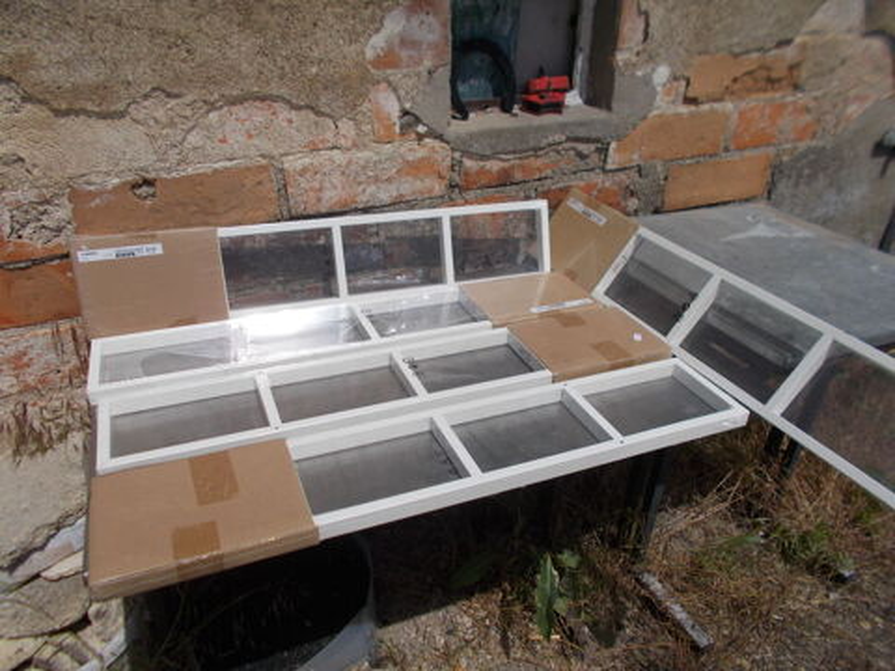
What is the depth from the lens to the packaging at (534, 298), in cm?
153.2
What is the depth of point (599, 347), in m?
1.34
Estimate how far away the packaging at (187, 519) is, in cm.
92.8
